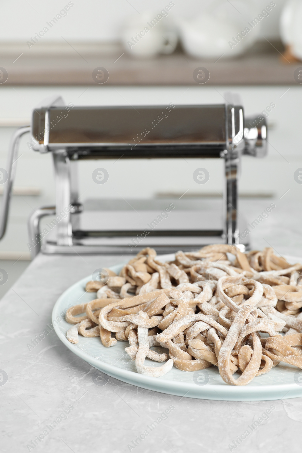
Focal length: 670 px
how far away is the metal support leg at (63, 196) from the camera in this shot
Use centimeters. Number only.
Answer:
73.9
Out of the point at (162, 371) and the point at (187, 143), which is closer in?
Answer:
point at (162, 371)
distance from camera to the point at (163, 381)? Use centimeters. Number only.
Answer:
53.1
How far does the camera sit from the point at (96, 256)? Use centimeters. Number only.
Answer:
72.8
Measure the straight-line distance from the point at (96, 256) to the metal support leg at (63, 196). Use centimeters. Number only.
Answer:
7.7
